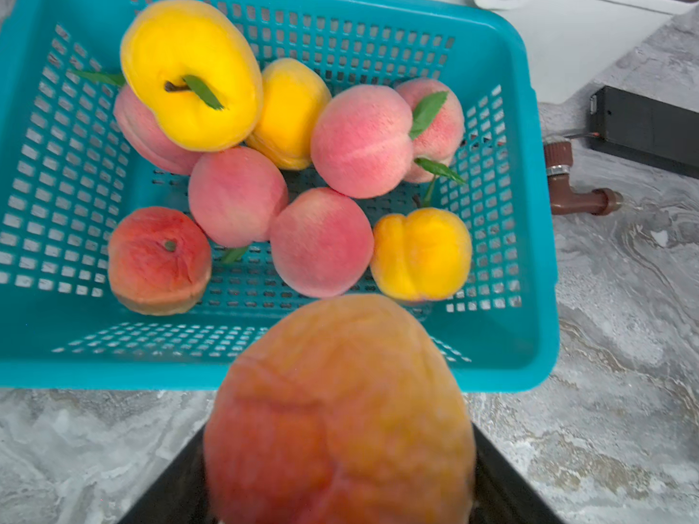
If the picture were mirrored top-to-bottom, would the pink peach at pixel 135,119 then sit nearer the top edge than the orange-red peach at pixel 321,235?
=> No
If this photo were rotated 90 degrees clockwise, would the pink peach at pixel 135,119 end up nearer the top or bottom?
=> Top
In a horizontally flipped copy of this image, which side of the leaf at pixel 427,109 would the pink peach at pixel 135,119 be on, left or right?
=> Right
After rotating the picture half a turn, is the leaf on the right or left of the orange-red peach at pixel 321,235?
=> Left
